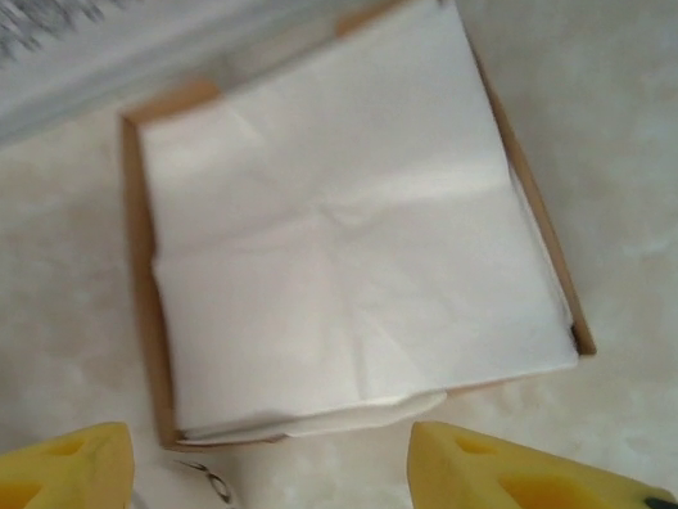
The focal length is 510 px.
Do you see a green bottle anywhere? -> no
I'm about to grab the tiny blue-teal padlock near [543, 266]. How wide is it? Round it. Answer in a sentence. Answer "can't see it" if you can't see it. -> can't see it
